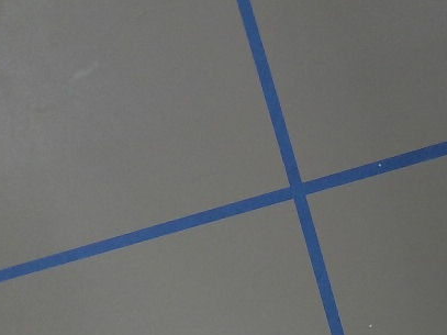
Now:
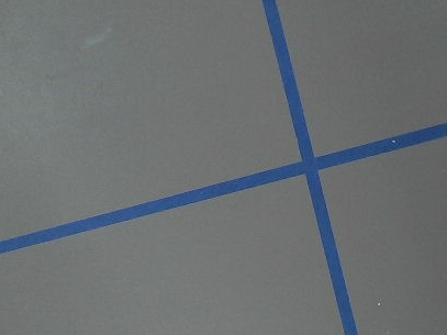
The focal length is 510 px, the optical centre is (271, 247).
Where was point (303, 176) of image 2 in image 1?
[291, 201]
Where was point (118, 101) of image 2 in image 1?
[107, 132]
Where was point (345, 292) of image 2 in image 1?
[336, 314]
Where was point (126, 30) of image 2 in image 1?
[114, 62]
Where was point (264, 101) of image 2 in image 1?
[250, 128]
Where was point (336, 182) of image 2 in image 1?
[324, 206]
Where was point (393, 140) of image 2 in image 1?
[379, 163]
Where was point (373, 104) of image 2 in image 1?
[358, 129]
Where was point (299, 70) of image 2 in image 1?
[284, 98]
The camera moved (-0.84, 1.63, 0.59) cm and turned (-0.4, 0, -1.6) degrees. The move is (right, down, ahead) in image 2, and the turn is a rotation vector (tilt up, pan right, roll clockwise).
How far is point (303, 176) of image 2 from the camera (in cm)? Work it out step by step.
Same point in image 1: (291, 201)
Lens distortion: small
Without the rotation = (291, 201) rotated by (0.4, 0, 1.6) degrees = (292, 198)
Disparity in y = 198 − 176 = 22 px
Pixels from centre = 198 − 247 = -49 px
Depth = (focal length × move down − pixels from centre × move ahead) / disparity = (510 × 1.63 − (-49) × 0.59) / 22 = (831.3 − (-28.91)) / 22 = 860.21 / 22 = 39.1 cm
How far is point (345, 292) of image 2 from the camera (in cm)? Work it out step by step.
Same point in image 1: (336, 314)
Lens distortion: small
Without the rotation = (336, 314) rotated by (0.4, 0, 1.6) degrees = (334, 312)
Disparity in y = 312 − 292 = 20 px
Pixels from centre = 312 − 247 = 65 px
Depth = (focal length × move down − pixels from centre × move ahead) / disparity = (510 × 1.63 − 65 × 0.59) / 20 = (831.3 − 38.35) / 20 = 792.95 / 20 = 39.6 cm
